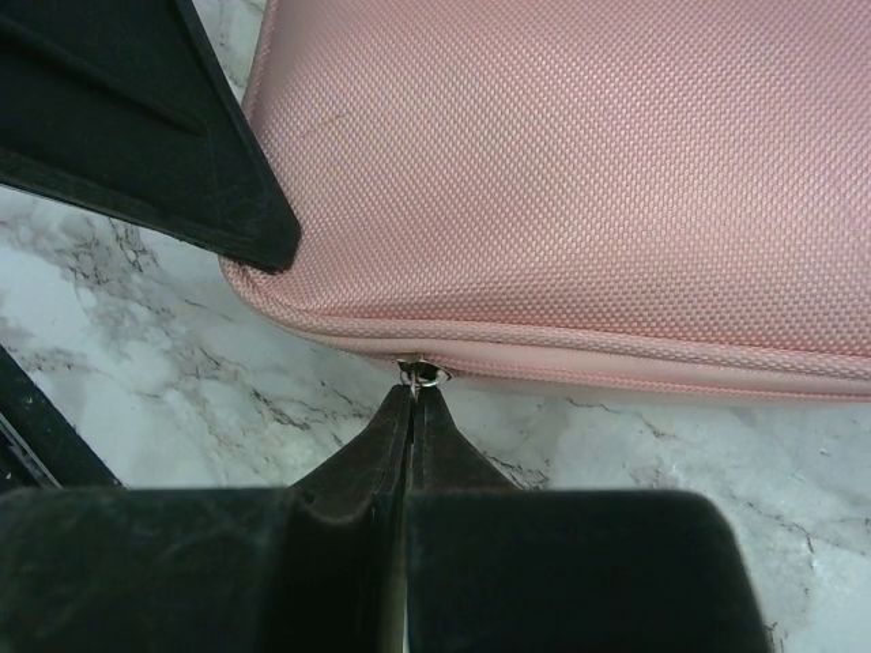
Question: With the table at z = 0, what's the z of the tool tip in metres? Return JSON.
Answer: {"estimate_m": 0.063}

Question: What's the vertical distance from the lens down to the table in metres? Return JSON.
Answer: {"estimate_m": 0.210}

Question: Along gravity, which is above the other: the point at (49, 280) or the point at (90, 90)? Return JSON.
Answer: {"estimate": "point at (90, 90)"}

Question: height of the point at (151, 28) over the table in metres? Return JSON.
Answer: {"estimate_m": 0.128}

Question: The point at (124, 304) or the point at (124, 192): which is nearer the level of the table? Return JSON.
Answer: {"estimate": "point at (124, 304)"}

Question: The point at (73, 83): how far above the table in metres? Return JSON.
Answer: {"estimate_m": 0.133}

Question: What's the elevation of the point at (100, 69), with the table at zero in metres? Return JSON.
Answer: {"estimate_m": 0.133}

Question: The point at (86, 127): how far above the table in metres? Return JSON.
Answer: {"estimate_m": 0.129}

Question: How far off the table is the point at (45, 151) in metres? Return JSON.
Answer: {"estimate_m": 0.132}

